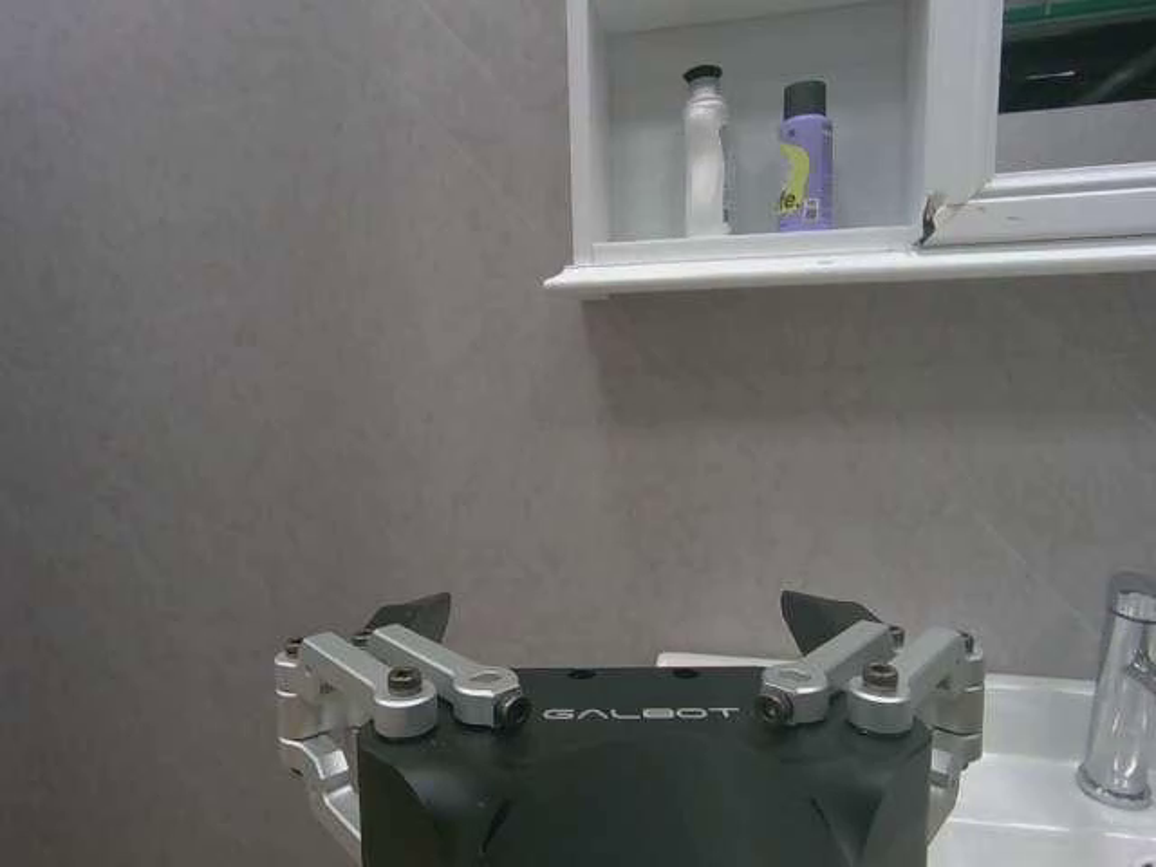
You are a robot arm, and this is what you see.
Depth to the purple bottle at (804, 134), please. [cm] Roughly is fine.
Approximately 56cm.

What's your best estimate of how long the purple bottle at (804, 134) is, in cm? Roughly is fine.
Best guess, 12cm.

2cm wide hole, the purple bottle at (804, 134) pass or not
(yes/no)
No.

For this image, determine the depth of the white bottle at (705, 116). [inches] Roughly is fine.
Somewhere near 23in.

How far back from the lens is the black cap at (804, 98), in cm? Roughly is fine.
That's 57cm.

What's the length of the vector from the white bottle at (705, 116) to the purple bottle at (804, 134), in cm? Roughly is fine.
9cm

